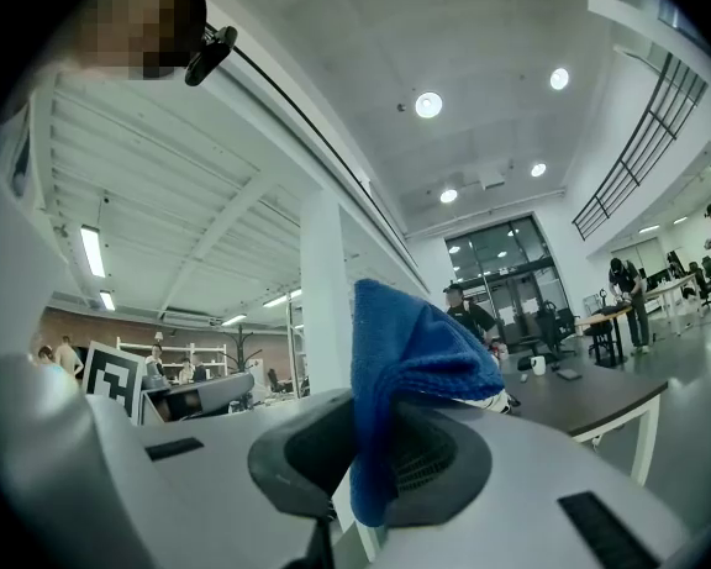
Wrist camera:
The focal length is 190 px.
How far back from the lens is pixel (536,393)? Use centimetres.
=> 49.7 cm
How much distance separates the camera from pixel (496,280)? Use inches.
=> 208.6 in
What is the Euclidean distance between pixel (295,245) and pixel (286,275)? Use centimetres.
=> 100.8 cm
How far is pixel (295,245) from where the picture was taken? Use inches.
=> 100.4 in
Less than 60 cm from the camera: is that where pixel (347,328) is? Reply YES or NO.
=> NO
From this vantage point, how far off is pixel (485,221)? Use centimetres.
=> 555.9 cm
